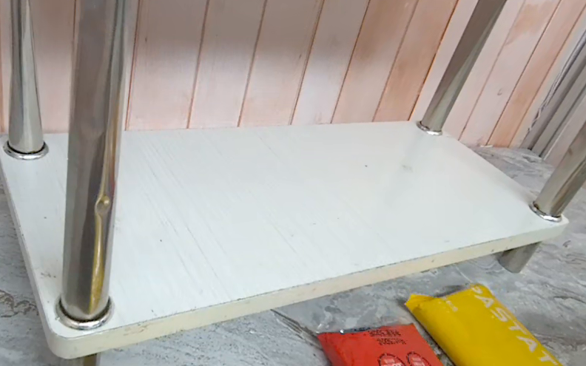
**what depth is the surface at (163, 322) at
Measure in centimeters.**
26.8 centimeters

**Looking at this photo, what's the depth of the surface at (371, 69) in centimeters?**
71.3 centimeters

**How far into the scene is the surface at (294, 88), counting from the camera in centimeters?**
67.0 centimeters

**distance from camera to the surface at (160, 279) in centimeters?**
28.9 centimeters

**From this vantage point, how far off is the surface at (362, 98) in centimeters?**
73.4 centimeters

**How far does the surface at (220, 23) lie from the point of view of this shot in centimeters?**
57.6 centimeters

